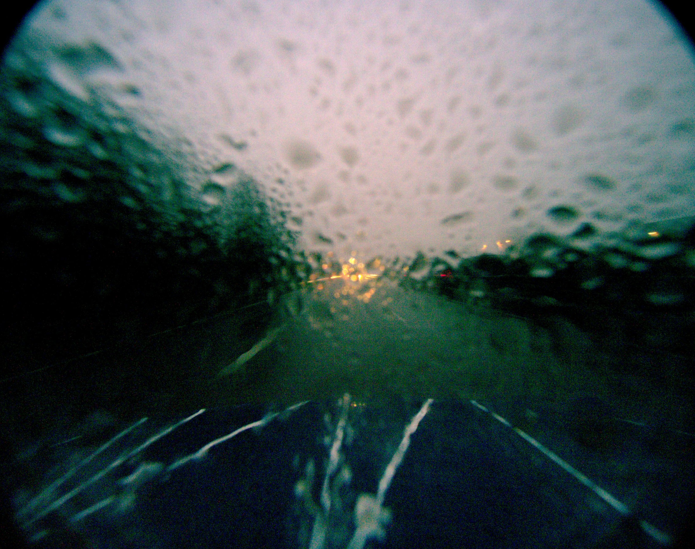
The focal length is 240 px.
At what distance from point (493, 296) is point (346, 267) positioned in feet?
33.9

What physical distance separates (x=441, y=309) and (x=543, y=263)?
75.7 ft

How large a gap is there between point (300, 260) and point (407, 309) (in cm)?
4267

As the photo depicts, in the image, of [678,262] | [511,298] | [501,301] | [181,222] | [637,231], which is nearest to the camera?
[511,298]

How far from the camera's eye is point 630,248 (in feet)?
59.8

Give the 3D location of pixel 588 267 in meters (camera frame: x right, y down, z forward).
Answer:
(20.50, -0.82, 20.89)

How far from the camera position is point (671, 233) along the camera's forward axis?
5289 cm

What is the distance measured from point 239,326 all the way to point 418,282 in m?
17.5

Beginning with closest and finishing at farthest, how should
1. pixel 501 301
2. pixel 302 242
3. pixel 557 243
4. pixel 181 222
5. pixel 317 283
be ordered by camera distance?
pixel 501 301
pixel 181 222
pixel 557 243
pixel 302 242
pixel 317 283

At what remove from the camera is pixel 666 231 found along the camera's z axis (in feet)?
177

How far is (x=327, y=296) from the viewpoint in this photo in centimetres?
1875

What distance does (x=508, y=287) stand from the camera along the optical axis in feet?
36.5

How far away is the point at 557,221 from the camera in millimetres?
25156

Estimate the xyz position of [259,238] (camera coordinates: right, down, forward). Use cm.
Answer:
(-1003, -428, 2731)

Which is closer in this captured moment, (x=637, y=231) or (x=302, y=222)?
(x=302, y=222)

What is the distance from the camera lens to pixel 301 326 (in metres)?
8.08

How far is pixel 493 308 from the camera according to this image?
9964 millimetres

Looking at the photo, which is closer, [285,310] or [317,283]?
[285,310]

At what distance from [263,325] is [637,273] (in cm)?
2517

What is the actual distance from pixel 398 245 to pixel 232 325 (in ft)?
24.6

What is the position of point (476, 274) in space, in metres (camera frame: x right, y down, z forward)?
(20.36, -0.48, 39.01)

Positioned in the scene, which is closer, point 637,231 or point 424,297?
point 424,297

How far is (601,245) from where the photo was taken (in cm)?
2336
